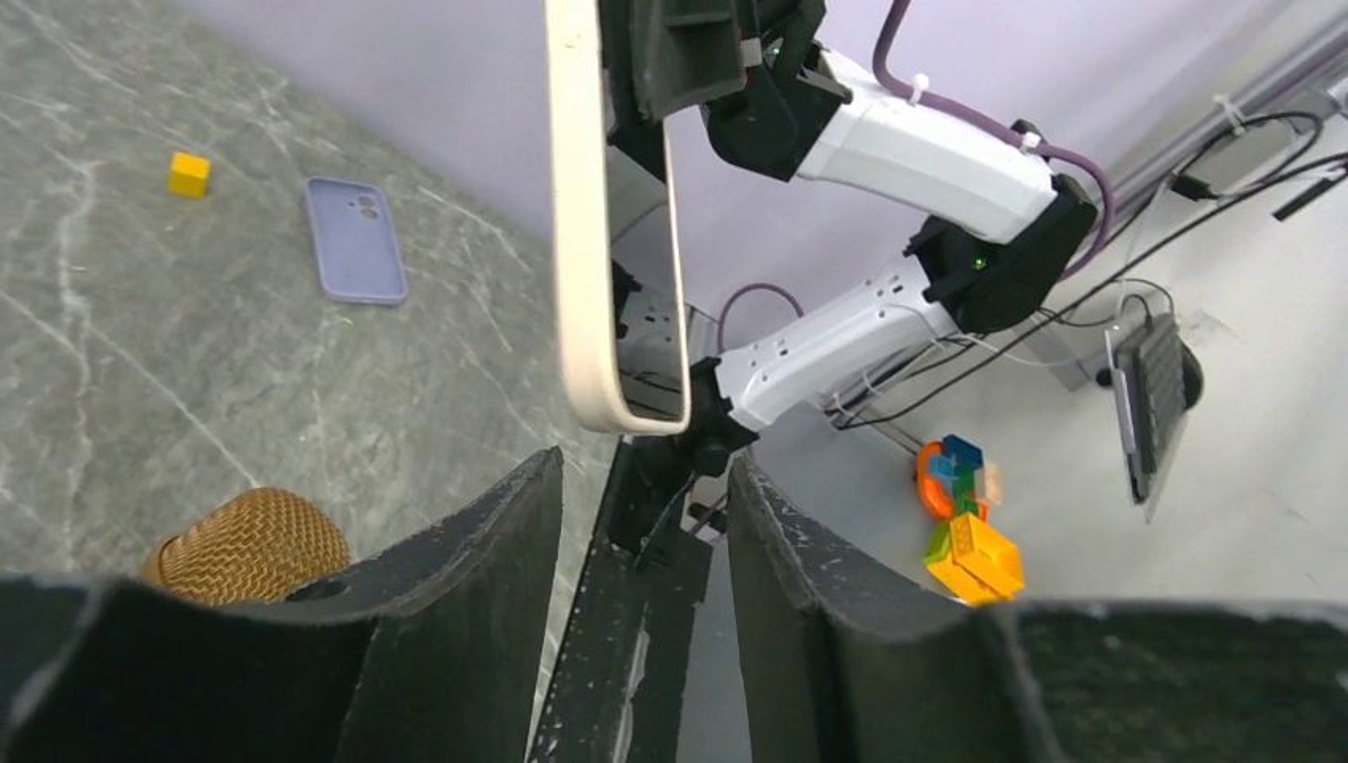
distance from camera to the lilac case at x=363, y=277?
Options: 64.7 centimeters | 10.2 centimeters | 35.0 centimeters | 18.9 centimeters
64.7 centimeters
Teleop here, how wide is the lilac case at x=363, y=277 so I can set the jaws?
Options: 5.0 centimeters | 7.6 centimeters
7.6 centimeters
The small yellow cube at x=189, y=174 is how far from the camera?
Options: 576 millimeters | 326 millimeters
576 millimeters
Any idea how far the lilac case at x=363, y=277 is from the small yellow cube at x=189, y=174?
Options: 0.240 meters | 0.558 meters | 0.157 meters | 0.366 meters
0.157 meters
